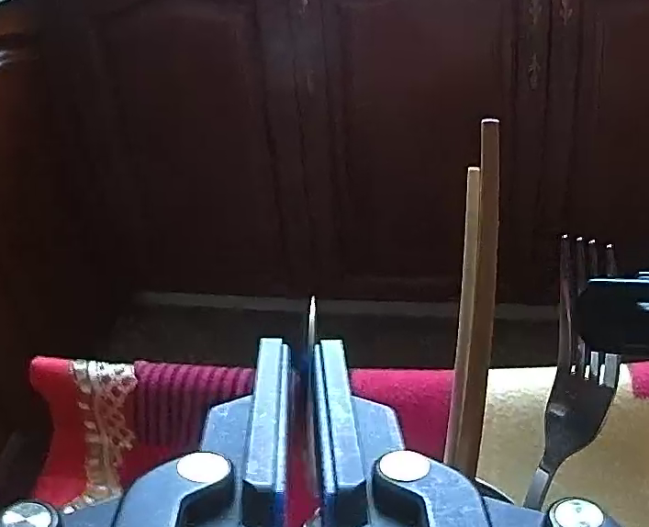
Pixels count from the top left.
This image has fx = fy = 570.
From the camera's viewpoint, the closer of the spot at pixel <515, 178> and the spot at pixel <343, 285> is the spot at pixel <515, 178>.
The distance from the camera to the spot at pixel <83, 101> comes out to 932 mm.
The camera is separated from the spot at pixel <453, 160> by 925 mm.
Seen from the camera, the spot at pixel <18, 229> lies at a depth of 801 mm.
The depth of the spot at pixel <376, 115> is 898 mm.
